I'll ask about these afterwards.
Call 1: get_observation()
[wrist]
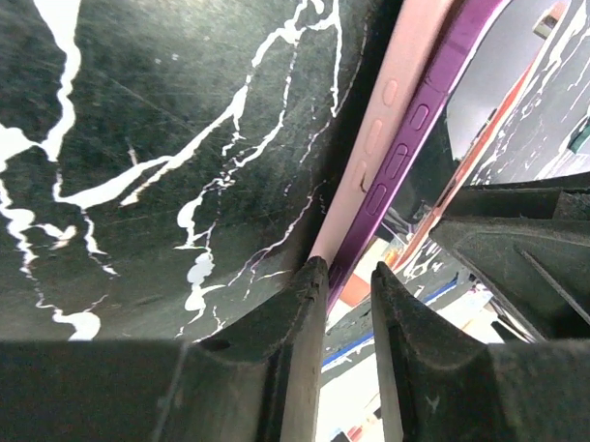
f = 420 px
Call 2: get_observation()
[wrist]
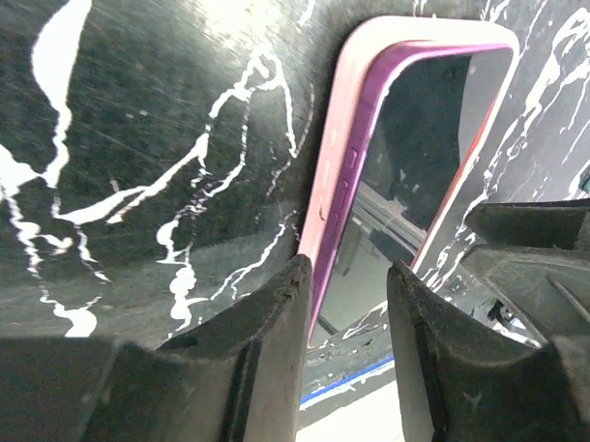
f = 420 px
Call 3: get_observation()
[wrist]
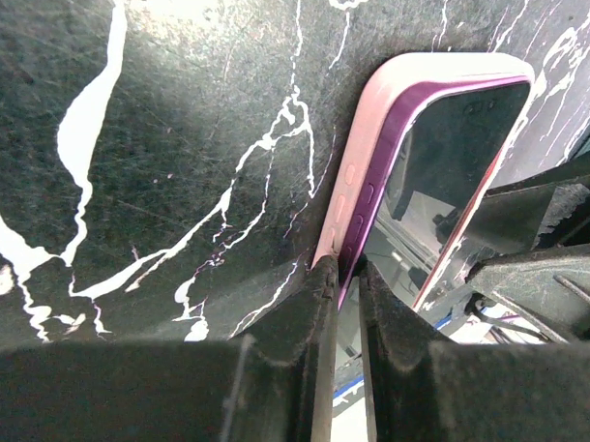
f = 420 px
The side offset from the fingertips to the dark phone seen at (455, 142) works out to 34 mm to the right.
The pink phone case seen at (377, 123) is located 56 mm from the end effector's fingertips.
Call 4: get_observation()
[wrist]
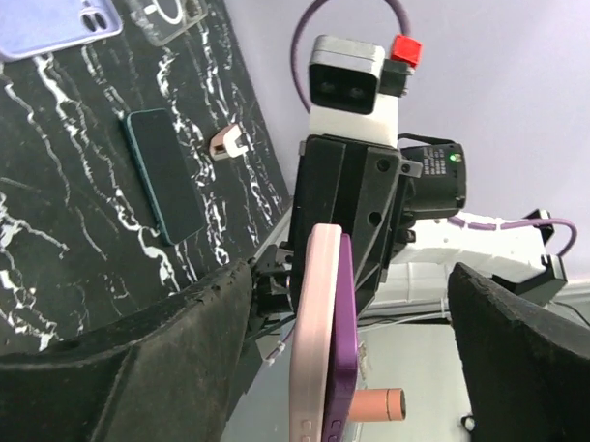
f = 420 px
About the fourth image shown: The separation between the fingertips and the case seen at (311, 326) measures 26 mm.
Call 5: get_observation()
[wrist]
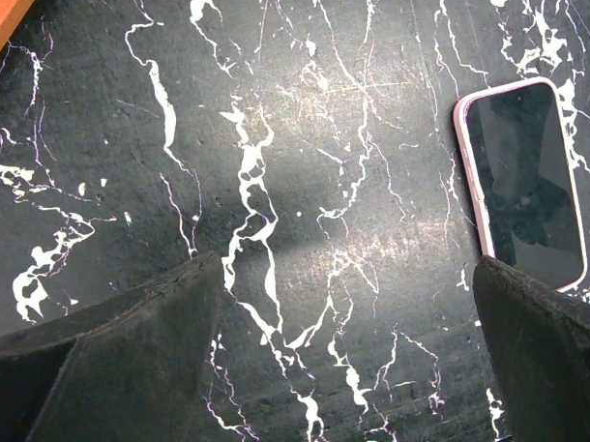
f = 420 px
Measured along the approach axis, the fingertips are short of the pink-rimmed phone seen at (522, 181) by 115 mm.
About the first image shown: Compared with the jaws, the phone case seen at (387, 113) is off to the right.
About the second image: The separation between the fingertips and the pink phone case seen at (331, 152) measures 40 mm.
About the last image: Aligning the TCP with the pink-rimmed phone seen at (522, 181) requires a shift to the right.
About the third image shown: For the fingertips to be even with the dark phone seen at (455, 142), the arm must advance 19 mm.
